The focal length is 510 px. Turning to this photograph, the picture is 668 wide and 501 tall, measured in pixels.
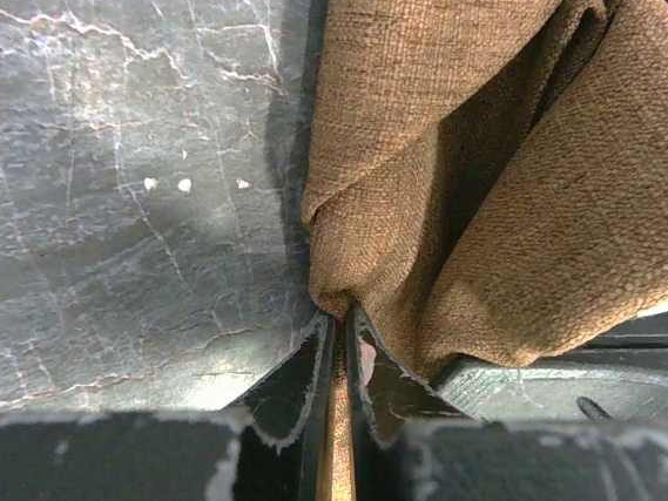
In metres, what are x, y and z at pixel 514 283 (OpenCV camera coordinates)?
(0.042, 0.008, 0.116)

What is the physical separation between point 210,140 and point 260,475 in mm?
78

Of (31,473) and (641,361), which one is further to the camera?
(641,361)

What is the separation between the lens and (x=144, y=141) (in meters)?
0.10

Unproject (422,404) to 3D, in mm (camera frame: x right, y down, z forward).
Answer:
(14, 24, 79)

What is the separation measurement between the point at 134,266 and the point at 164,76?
38 millimetres

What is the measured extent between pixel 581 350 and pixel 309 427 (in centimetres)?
8.7

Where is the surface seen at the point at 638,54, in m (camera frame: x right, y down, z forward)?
(0.064, -0.041, 0.105)

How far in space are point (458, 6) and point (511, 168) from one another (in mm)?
40

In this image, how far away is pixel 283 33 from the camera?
10.5 cm

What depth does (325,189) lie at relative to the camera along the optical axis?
0.386ft

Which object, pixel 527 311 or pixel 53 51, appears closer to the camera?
pixel 53 51

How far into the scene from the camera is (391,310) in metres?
0.14

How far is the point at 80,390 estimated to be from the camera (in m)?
0.11

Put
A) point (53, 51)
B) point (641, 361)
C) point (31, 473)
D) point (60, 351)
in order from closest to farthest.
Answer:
point (31, 473), point (53, 51), point (60, 351), point (641, 361)

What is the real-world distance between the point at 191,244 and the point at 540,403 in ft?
0.30

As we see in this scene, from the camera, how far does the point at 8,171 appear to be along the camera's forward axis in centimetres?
8.3

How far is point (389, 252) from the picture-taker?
13.1cm

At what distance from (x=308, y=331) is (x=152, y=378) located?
0.124 feet

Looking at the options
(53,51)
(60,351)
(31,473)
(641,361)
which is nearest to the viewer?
(31,473)

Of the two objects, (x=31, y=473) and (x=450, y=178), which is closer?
(x=31, y=473)

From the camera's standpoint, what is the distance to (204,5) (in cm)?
9.2

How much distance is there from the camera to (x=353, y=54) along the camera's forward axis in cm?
10.6
